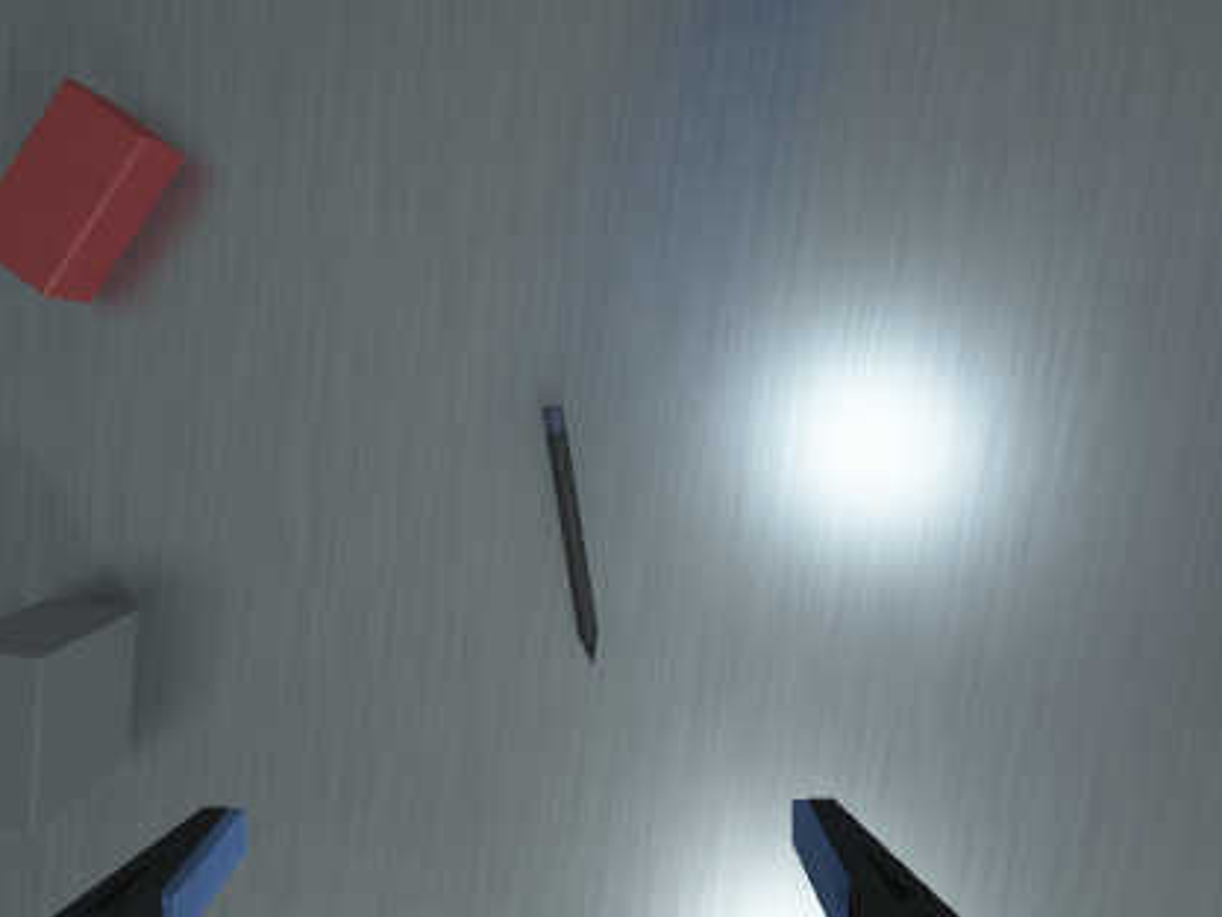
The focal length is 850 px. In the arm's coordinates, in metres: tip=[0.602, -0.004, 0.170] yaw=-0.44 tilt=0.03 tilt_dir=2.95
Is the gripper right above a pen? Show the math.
Pen: at (571, 527)
Spot straight below the gripper: (578, 522)
Offset right in the picture ≈ -0.003 m
Offset up in the picture ≈ -0.003 m
Picture right, in the arm's axes = (cos(yaw), sin(yaw)) = (cos(-0.44), sin(-0.44)) = (0.905, -0.426)
Picture up, in the arm's axes = (-sin(yaw), cos(yaw)) = (0.426, 0.905)
Move = offset right × picture right + offset up × picture up = -0.003 × (0.905, -0.426) + (-0.003) × (0.426, 0.905) = (-0.004, -0.001) m
New position = tip + move = (0.602, -0.004) + (-0.004, -0.001) = (0.598, -0.005) m
Length of the move = √((-0.004)² + (-0.001)²) = 0.004 m
Lined up (within 0.02 m)? 0.004 < 0.02, so yes
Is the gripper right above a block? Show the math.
Block: at (74, 195)
Spot straight below the gripper: (578, 522)
Offset right in the picture ≈ -0.203 m
Offset up in the picture ≈ 0.140 m
Picture right, in the arm's axes = (cos(yaw), sin(yaw)) = (cos(-0.44), sin(-0.44)) = (0.905, -0.426)
Picture up, in the arm's axes = (-sin(yaw), cos(yaw)) = (0.426, 0.905)
Move = offset right × picture right + offset up × picture up = -0.203 × (0.905, -0.426) + 0.140 × (0.426, 0.905) = (-0.124, 0.213) m
New position = tip + move = (0.602, -0.004) + (-0.124, 0.213) = (0.478, 0.209) m
Length of the move = √((-0.124)² + 0.213²) = 0.246 m
Lined up (within 0.02 m)? 0.246 ≥ 0.02, so no
